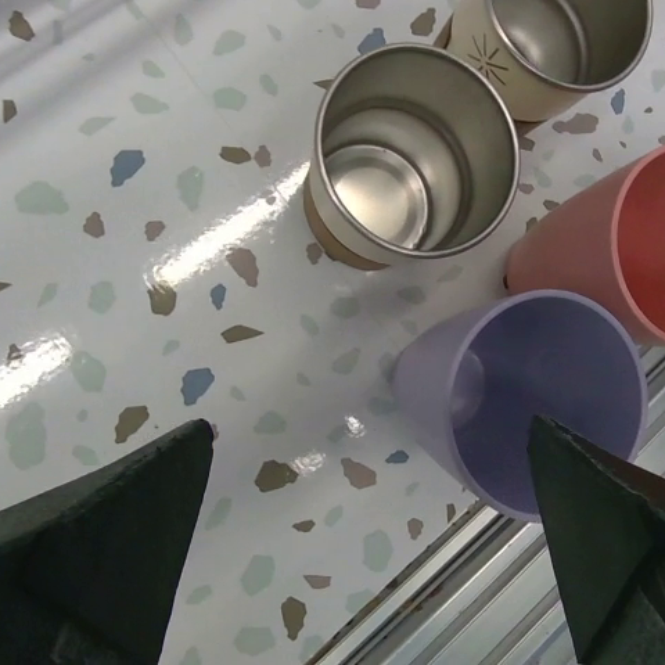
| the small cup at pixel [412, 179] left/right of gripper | Right. |
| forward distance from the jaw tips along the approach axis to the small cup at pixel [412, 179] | 0.164m. |
